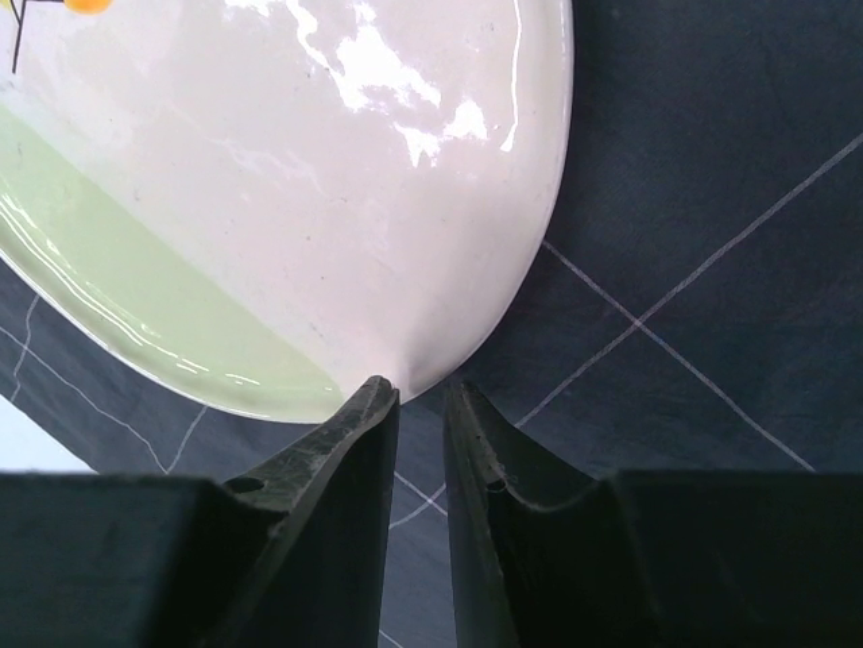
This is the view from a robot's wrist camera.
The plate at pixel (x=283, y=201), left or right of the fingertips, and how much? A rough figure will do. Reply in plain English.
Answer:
The sideways correction needed to align the end effector with the plate at pixel (x=283, y=201) is 0.04 meters left.
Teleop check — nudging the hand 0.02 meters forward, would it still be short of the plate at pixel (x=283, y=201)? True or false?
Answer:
True.
